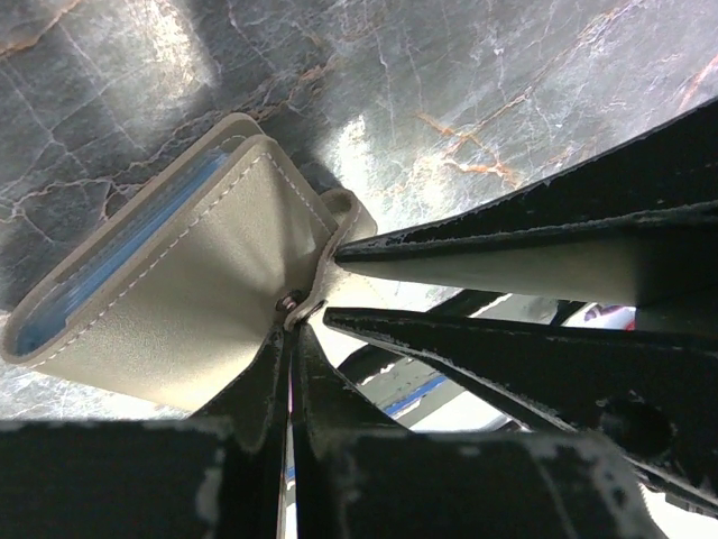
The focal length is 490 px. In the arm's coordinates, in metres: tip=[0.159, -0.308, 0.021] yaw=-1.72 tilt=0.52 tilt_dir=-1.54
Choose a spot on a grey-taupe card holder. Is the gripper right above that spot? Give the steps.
Grey-taupe card holder: at (141, 322)
Spot straight below the gripper: (265, 295)
Offset right in the image ≈ -0.041 m
Offset up in the image ≈ 0.030 m (measured parallel to the ground, though from here the point appears below the landing spot)
Image right, in the arm's axes = (cos(yaw), sin(yaw)) = (cos(-1.72), sin(-1.72)) = (-0.149, -0.989)
Image up, in the arm's axes = (-sin(yaw), cos(yaw)) = (0.989, -0.149)
Move = offset right × image right + offset up × image up = -0.041 × (-0.149, -0.989) + 0.030 × (0.989, -0.149) = (0.036, 0.036) m
Goal = tip + move = (0.159, -0.308) + (0.036, 0.036) = (0.195, -0.272) m
Distance to move = √(0.036² + 0.036²) = 0.051 m
Lined up (within 0.02 m)? 0.051 ≥ 0.02, so no
